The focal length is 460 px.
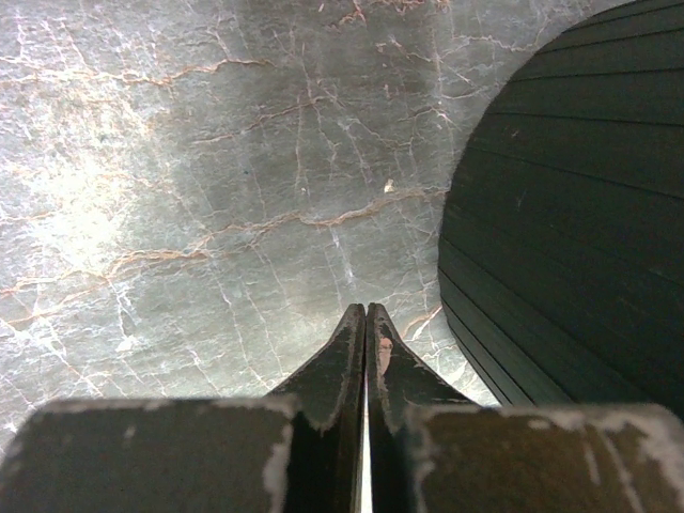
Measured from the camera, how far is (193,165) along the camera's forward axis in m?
0.147

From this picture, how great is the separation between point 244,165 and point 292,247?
33 millimetres

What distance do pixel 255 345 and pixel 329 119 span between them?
0.282 feet

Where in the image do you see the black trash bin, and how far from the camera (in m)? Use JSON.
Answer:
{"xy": [638, 214], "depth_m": 0.102}

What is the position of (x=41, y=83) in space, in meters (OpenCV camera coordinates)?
(-0.081, -0.047, 0.129)

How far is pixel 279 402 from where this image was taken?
34 millimetres

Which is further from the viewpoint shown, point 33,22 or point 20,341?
point 20,341

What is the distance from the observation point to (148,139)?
141mm

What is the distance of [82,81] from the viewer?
13.2 cm

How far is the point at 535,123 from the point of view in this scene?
0.468ft

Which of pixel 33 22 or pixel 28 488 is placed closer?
pixel 28 488

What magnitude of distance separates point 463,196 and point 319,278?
0.199ft

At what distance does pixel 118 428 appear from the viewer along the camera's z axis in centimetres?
3.3

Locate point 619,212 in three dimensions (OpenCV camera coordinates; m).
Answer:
(0.067, -0.011, 0.106)

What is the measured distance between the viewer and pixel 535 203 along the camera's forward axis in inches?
5.18

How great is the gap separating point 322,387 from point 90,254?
0.102 m

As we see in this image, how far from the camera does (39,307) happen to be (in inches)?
5.87

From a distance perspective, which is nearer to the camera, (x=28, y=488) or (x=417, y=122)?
(x=28, y=488)
